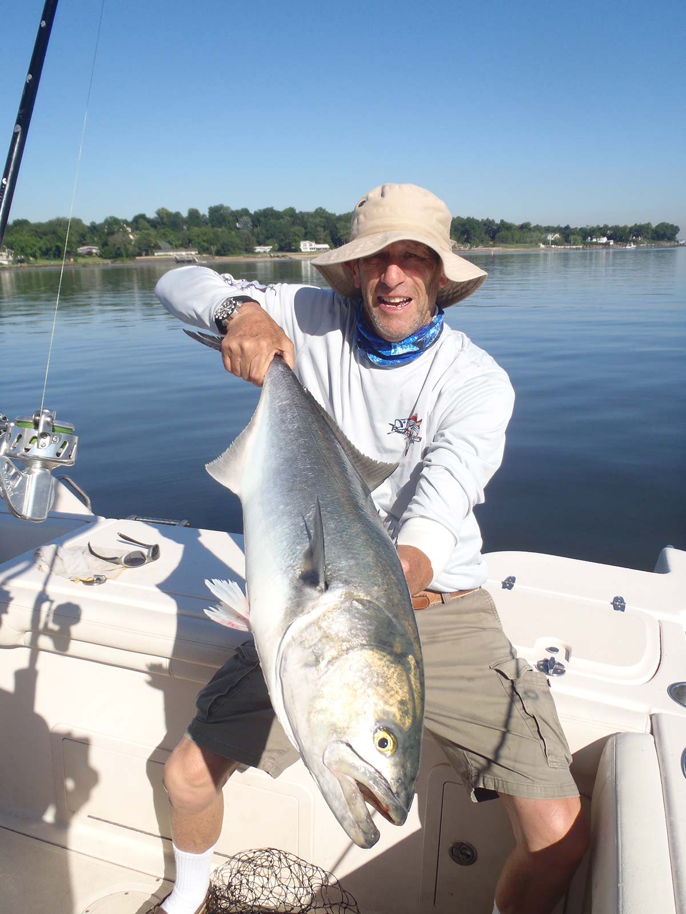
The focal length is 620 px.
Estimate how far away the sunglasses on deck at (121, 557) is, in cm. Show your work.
Edge pixels: (89, 542), (154, 561)
True span ≈ 33.7 cm
Span in pixels = sqrt((154 - 89)^2 + (561 - 542)^2) = 68 px
Distance = focal length * true span / span in pixels = 620 * 33.7 / 68 = 307.3 cm
